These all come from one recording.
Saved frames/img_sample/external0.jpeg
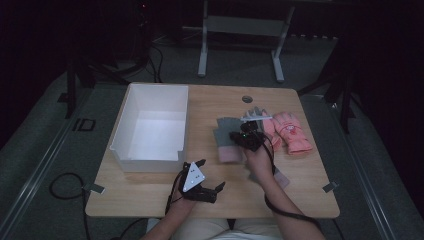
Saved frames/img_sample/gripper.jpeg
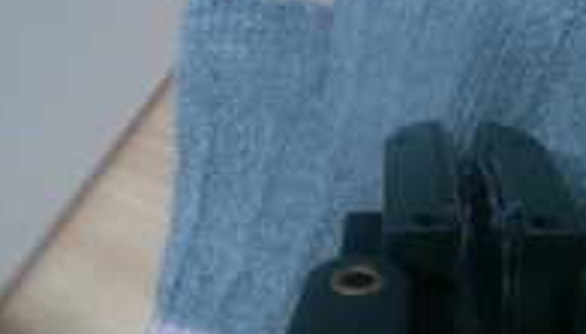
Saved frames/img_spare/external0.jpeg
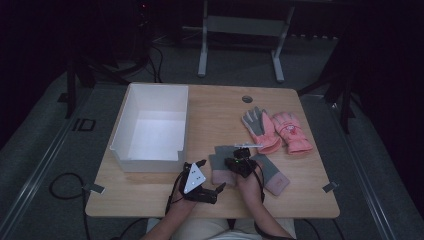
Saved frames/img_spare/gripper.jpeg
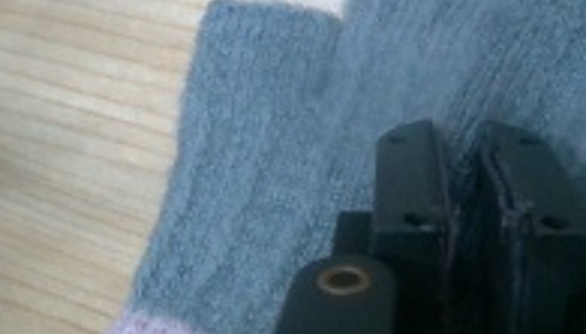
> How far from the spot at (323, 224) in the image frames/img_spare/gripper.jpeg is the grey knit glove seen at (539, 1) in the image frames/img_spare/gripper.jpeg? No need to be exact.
5 centimeters
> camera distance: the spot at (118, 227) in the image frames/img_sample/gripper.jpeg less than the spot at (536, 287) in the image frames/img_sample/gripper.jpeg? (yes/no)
no
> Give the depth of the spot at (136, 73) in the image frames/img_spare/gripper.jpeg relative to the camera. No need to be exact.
16 centimeters
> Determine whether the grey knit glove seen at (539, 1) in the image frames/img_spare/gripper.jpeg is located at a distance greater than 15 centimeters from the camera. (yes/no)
no
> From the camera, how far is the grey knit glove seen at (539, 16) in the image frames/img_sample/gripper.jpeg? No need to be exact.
12 centimeters
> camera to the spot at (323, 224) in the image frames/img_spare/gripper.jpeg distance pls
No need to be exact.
10 centimeters
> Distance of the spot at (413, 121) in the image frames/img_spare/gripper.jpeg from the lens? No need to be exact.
10 centimeters
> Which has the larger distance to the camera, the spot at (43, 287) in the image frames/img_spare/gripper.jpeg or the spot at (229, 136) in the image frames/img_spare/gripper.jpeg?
the spot at (43, 287) in the image frames/img_spare/gripper.jpeg
